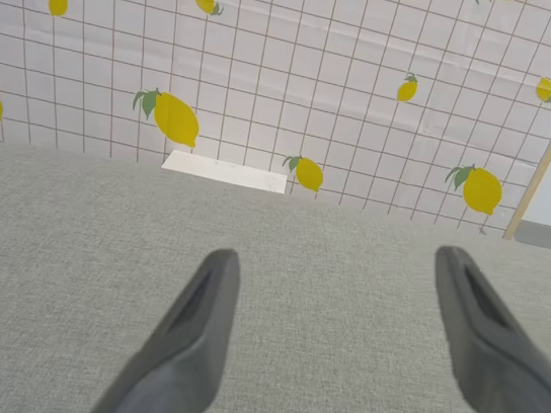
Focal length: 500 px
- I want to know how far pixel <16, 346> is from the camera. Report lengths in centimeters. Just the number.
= 23.8
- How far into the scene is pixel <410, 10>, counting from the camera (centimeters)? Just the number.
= 79.9
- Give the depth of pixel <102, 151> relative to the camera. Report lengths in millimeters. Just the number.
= 958
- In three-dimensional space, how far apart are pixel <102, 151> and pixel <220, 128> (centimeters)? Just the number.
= 22.8
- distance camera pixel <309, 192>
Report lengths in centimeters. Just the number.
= 96.0
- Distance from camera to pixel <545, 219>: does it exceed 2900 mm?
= no
